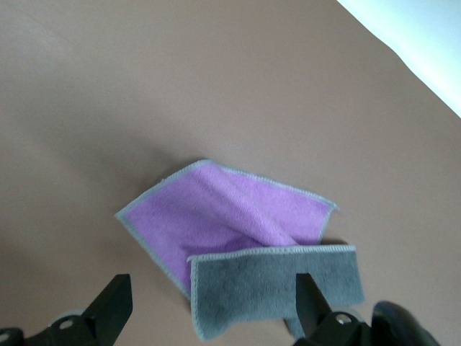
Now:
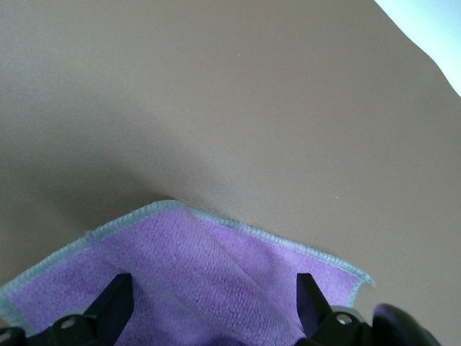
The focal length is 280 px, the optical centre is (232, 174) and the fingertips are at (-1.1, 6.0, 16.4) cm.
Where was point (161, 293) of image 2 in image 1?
[205, 213]
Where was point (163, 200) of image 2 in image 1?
[203, 160]
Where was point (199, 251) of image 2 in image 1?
[225, 187]
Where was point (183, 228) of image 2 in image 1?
[215, 174]
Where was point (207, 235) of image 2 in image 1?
[230, 179]
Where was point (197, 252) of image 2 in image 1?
[224, 187]
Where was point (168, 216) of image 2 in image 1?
[206, 168]
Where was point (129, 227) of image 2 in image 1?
[185, 175]
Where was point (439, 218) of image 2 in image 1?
[392, 167]
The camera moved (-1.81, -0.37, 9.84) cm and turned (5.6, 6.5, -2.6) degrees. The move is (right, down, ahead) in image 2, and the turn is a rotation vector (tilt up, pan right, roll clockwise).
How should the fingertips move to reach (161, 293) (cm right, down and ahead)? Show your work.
Same point in image 1: (205, 213)
Lens distortion: small
Without the rotation = (205, 213) rotated by (-5.6, -6.5, 2.6) degrees = (169, 240)
Shift in y = 240 - 293 = -53 px
Pixels from centre = 240 - 174 = 66 px
Depth = (focal length × move down - pixels from centre × move ahead) / shift = (280 × (-0.37) - 66 × 9.84) / (-53) = (-103.6 - 649.44) / (-53) = -753.04 / (-53) = 14.2 cm
Right of the camera = (x - centre x) × depth / focal length = (161 - 232) × 14.2 / 280 = -3.6 cm
Down from the camera = (y - centre y) × depth / focal length = (293 - 174) × 14.2 / 280 = 6.0 cm
Offset = (right, down, depth) - fingertips = (-3.6, 6.0, 14.2) - (-1.1, 6.0, 16.4) = (-2.5, 0.0, -2.2) cm
Would closing now pinch that exact spot? maybe
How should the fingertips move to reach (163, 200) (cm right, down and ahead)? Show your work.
Same point in image 1: (203, 160)
Lens distortion: small, but there's too little parallax to triangulate reliably
Depth ≈ 15.3 cm
Right of the camera = (x - centre x) × depth / focal length = (163 - 232) × 15.3 / 280 = -3.8 cm
Down from the camera = (y - centre y) × depth / focal length = (200 - 174) × 15.3 / 280 = 1.4 cm
Offset = (right, down, depth) - fingertips = (-3.8, 1.4, 15.3) - (-1.1, 6.0, 16.4) = (-2.7, -4.6, -1.1) cm
Would closing now pinch that exact spot? no
